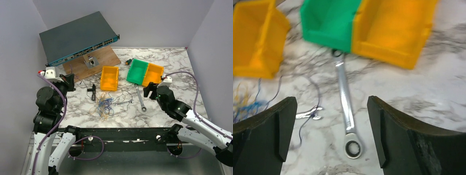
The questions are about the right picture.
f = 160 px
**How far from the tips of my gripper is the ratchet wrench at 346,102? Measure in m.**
0.174 meters.

